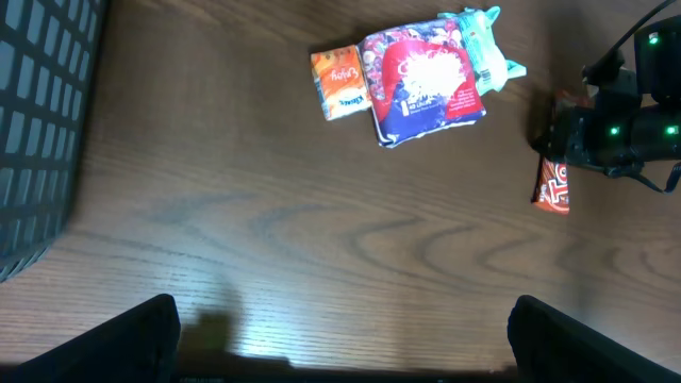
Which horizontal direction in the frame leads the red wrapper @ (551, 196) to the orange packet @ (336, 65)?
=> Left.
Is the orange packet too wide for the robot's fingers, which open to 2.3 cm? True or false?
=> True.
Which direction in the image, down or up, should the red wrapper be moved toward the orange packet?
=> Up.
